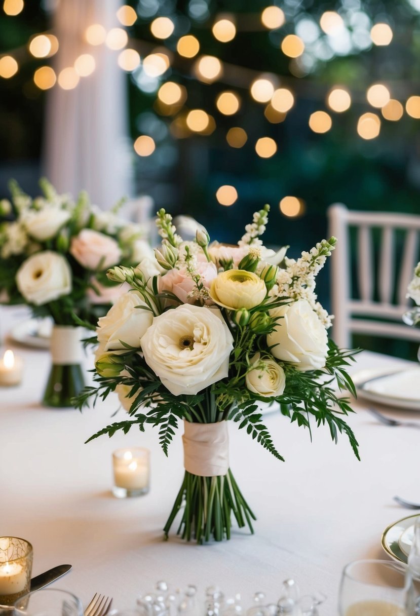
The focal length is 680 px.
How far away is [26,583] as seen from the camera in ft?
2.47

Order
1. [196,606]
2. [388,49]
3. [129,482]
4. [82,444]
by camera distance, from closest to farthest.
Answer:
1. [196,606]
2. [129,482]
3. [82,444]
4. [388,49]

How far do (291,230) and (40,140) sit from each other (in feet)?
5.16

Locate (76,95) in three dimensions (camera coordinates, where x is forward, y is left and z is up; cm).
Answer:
(357, 70, 111)

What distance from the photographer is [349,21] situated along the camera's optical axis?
3.49m

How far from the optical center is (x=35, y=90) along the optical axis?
12.9 feet

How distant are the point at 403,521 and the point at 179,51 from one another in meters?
3.13

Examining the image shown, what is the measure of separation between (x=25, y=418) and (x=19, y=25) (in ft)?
10.2

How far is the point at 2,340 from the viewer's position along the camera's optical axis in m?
1.86

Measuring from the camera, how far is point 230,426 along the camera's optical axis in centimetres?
128

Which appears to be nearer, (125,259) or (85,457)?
(85,457)

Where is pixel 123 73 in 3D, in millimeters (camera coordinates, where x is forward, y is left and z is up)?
(3629, 460, 1247)

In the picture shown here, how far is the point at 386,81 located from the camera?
11.3ft

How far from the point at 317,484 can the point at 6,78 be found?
3442mm

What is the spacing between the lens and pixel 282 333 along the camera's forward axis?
2.55 feet

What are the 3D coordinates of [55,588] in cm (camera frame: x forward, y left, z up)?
(62, 14, -25)

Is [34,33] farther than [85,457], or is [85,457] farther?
[34,33]

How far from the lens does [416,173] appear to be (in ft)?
11.5

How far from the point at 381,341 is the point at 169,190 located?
4.96 feet

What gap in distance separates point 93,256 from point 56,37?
262cm

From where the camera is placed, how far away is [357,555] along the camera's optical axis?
33.5 inches

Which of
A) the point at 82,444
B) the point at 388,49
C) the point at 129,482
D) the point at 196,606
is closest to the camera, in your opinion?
the point at 196,606
